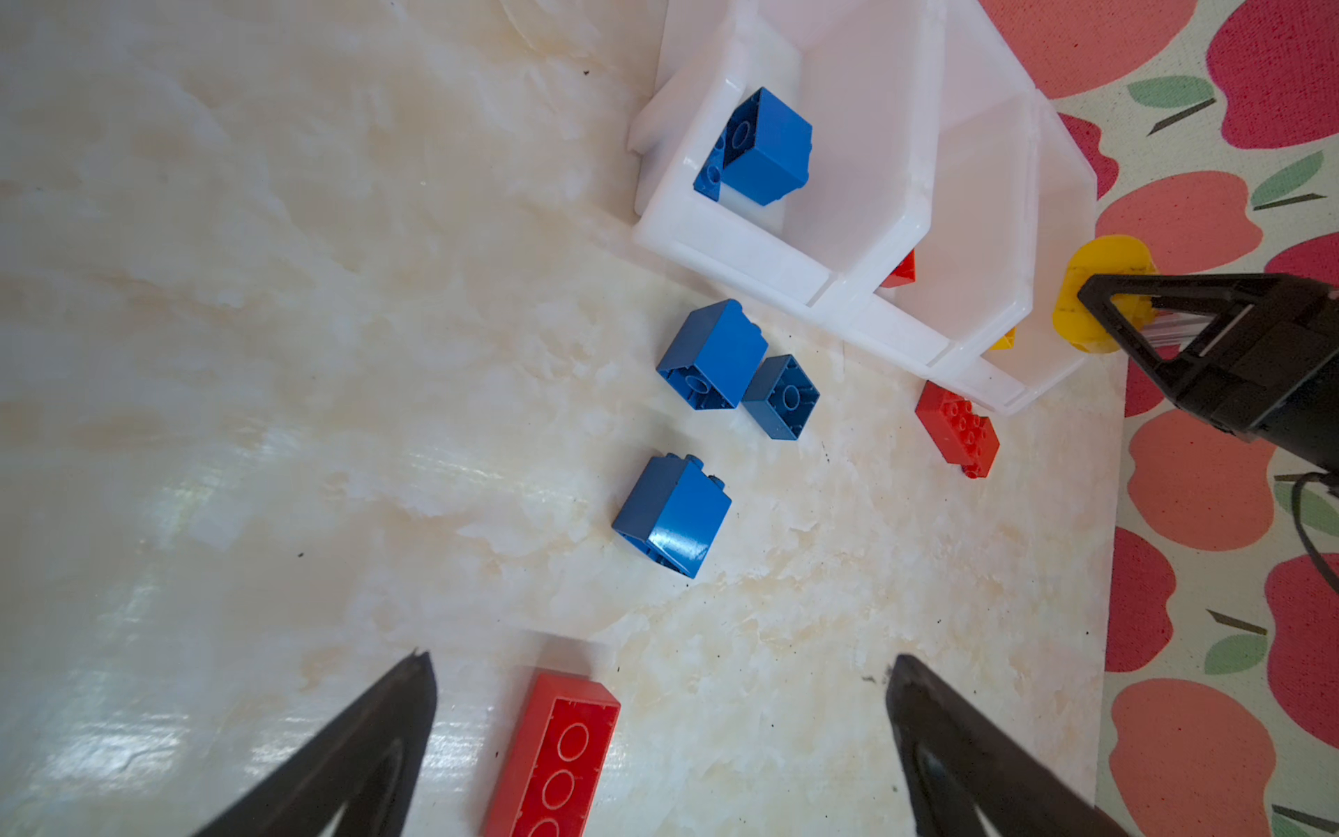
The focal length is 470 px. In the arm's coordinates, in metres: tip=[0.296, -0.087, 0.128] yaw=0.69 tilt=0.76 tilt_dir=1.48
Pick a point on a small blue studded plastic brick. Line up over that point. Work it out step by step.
Small blue studded plastic brick: at (769, 134)
Spot straight below the gripper: (504, 555)
Gap right in the picture ≈ 0.116 m
Gap up in the picture ≈ 0.183 m
Picture right, in the arm's axes = (cos(yaw), sin(yaw)) = (cos(0.69), sin(0.69)) = (0.771, 0.637)
Picture up, in the arm's axes = (-sin(yaw), cos(yaw)) = (-0.637, 0.771)
Move = gap right × picture right + gap up × picture up = 0.116 × (0.771, 0.637) + 0.183 × (-0.637, 0.771) = (-0.027, 0.215) m
New position = tip + move = (0.296, -0.087) + (-0.027, 0.215) = (0.269, 0.128) m
Length of the move = √((-0.027)² + 0.215²) = 0.217 m
Lined up before the move (within 0.02 m)? 0.217 ≥ 0.02, so no
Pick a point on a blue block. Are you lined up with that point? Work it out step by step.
Blue block: at (671, 515)
Spot straight below the gripper: (504, 555)
Gap right in the picture ≈ 0.060 m
Gap up in the picture ≈ 0.014 m
Picture right, in the arm's axes = (cos(yaw), sin(yaw)) = (cos(0.69), sin(0.69)) = (0.771, 0.637)
Picture up, in the arm's axes = (-sin(yaw), cos(yaw)) = (-0.637, 0.771)
Move = gap right × picture right + gap up × picture up = 0.060 × (0.771, 0.637) + 0.014 × (-0.637, 0.771) = (0.037, 0.049) m
New position = tip + move = (0.296, -0.087) + (0.037, 0.049) = (0.333, -0.038) m
Length of the move = √(0.037² + 0.049²) = 0.061 m
Lined up (within 0.02 m)? 0.061 ≥ 0.02, so no
